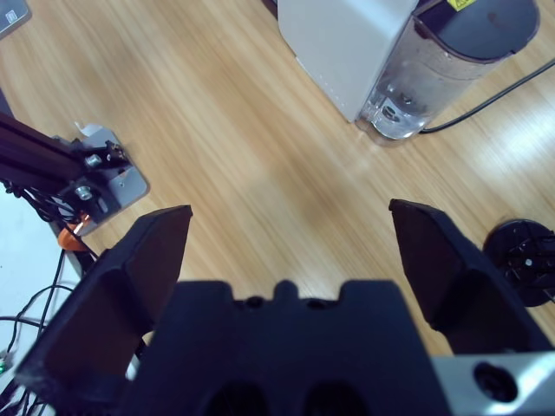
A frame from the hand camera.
Estimate how far from the lens the spot at (463, 283) is. approximately 2.9 in
What's the range from the camera to the black round stand at (525, 261)? approximately 12.5 in
Who is nearer to the camera, the spot at (192, 139) or the spot at (354, 81)? the spot at (354, 81)
How far does the camera sit from the spot at (390, 120)? approximately 11.8 in
